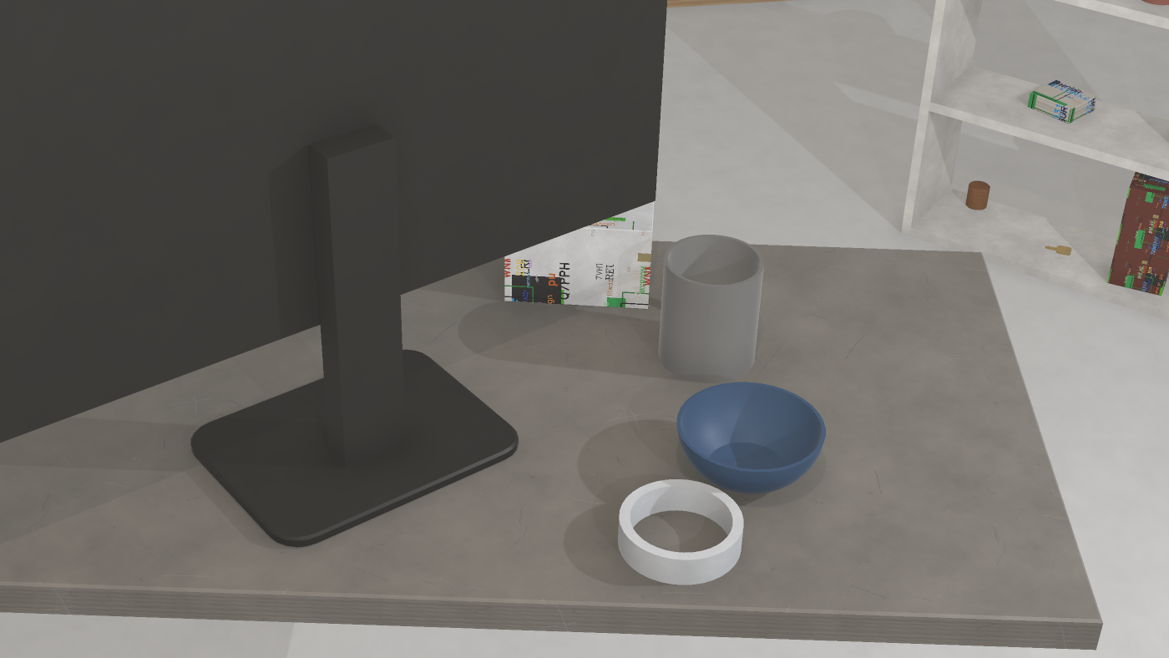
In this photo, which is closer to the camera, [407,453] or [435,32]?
[435,32]

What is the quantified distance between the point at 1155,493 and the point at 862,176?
37.00 inches

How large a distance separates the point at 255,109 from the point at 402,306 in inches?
16.05

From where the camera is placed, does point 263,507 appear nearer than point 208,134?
No

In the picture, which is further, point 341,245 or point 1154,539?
point 1154,539

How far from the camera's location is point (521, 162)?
1.354 meters

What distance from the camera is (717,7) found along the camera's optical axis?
12.432 feet

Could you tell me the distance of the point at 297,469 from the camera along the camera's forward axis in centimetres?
134.8

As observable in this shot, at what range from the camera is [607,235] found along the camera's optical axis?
1.527 meters

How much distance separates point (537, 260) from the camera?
1.546 m

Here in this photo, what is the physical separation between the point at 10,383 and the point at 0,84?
0.212 metres

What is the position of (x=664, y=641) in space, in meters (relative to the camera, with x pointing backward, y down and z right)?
(-2.167, 0.386, 0.099)

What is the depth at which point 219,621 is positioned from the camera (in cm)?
217.3

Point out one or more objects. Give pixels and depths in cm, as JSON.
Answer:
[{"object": "mug", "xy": [708, 314], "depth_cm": 143.8}, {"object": "bowl", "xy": [750, 436], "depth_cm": 140.3}]

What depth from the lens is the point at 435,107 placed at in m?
1.275

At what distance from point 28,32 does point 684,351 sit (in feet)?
2.035

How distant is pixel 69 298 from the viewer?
1.155m

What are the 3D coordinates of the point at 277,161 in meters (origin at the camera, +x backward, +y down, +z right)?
(-1.209, -0.115, -0.212)
